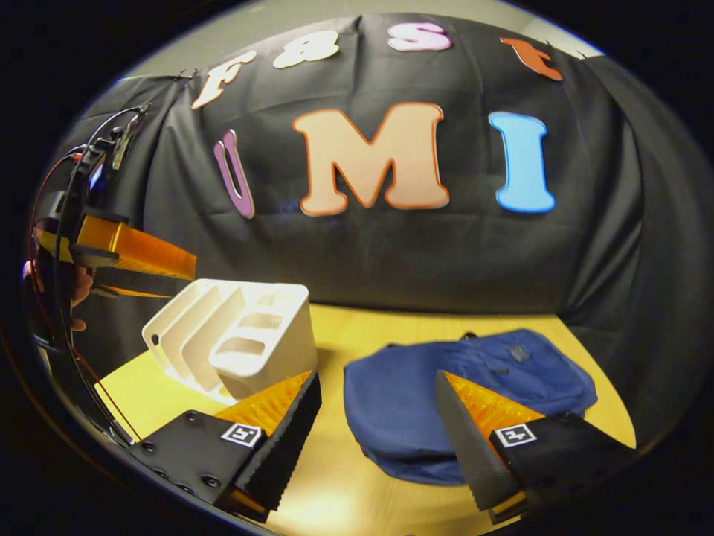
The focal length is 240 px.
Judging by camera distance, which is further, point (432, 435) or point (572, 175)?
point (572, 175)

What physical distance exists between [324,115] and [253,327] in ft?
1.970

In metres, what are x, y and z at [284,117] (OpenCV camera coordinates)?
(-0.221, -0.485, 0.531)

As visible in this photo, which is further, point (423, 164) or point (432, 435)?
point (423, 164)

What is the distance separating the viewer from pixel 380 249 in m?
0.636

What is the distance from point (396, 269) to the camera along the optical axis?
64.7cm

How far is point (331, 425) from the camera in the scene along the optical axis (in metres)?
0.312

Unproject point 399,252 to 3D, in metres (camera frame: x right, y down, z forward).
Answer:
(0.113, -0.046, 0.625)

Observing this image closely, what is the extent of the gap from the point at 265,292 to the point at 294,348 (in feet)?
0.540

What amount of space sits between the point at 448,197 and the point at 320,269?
425mm

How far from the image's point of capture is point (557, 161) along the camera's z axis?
16.41 inches

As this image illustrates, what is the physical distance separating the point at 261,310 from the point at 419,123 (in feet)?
1.935

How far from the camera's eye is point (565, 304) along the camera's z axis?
55.3 cm

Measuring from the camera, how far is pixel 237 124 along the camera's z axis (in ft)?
1.831

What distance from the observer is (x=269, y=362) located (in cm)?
27.8

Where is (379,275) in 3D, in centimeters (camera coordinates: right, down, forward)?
(6.3, 2.2, 66.5)

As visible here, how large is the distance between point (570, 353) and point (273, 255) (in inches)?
35.68

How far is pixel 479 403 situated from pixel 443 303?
1.964 ft

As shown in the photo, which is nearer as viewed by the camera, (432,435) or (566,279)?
(432,435)

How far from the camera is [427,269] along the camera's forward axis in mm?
625

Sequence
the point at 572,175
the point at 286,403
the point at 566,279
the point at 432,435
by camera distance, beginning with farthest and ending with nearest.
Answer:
the point at 566,279, the point at 572,175, the point at 432,435, the point at 286,403

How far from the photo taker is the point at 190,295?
0.524m

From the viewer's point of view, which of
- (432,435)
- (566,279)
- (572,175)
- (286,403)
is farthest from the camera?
(566,279)
